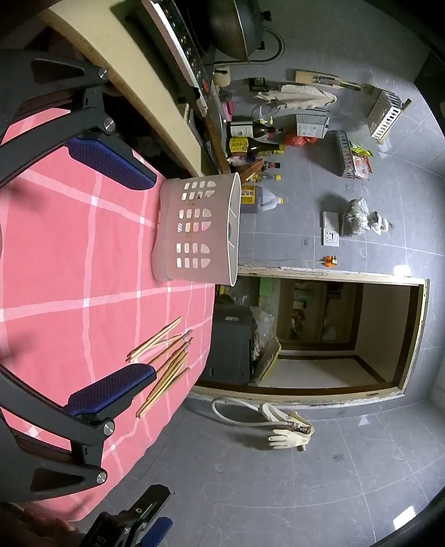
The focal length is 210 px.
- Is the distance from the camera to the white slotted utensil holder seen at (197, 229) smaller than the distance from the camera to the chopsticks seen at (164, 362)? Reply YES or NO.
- YES
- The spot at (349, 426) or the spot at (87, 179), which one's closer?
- The spot at (87, 179) is closer to the camera.
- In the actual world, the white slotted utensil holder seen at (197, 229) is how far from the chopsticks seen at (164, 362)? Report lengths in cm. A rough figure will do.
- About 26 centimeters, straight-line.
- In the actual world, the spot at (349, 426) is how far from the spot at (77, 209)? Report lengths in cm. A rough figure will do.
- Best guess: 141 centimeters.
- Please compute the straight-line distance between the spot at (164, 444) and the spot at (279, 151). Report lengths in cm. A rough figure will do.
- The distance is about 153 centimeters.
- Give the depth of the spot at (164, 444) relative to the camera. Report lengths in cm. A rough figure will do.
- I'd estimate 72 centimeters.
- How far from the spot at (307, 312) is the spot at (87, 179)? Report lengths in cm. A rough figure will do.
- Approximately 236 centimeters.
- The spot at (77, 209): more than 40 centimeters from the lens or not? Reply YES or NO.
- NO
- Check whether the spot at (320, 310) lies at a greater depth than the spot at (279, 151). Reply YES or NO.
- YES
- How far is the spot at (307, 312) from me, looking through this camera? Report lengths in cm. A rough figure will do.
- Maybe 215 centimeters.
